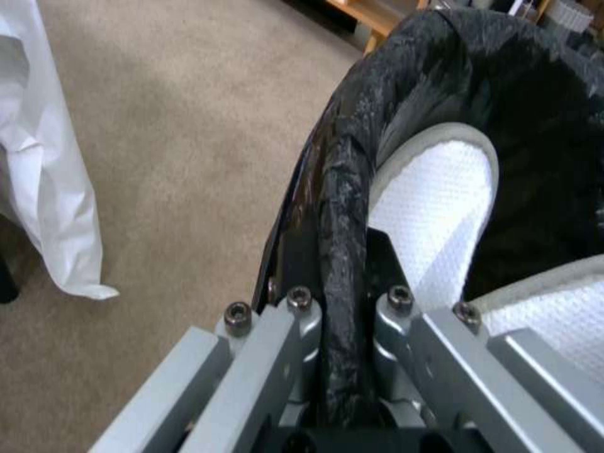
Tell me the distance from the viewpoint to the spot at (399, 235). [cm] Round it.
around 17 cm
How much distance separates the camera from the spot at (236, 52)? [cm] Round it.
around 111 cm
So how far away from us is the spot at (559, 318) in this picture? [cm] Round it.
around 16 cm
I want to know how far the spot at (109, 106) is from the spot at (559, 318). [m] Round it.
around 0.89 m
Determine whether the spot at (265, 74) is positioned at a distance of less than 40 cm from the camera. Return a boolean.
false
